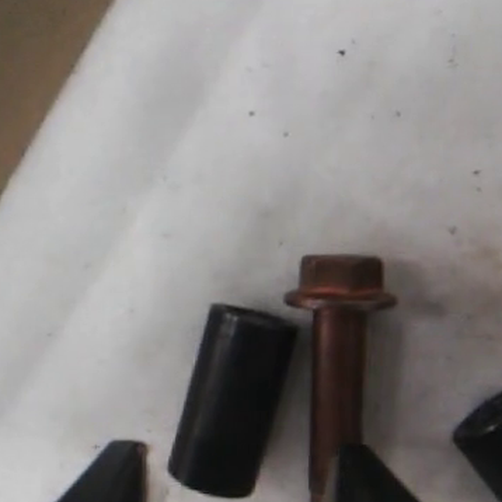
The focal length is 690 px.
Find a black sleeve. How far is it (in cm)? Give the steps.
Position in the image: (233, 398)
Endpoints: (207, 493), (256, 312)
Size in the image = sqrt((256 - 207)^2 + (493 - 312)^2) = 188 px
Real size ≈ 3.5 cm
Depth = focal length * real size / size in the image = 690 * 3.5 / 188 = 12.8 cm
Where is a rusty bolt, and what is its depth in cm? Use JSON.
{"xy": [338, 404], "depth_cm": 12.5}
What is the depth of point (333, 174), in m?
0.13
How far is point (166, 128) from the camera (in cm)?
14.3
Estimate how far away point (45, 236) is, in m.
0.15
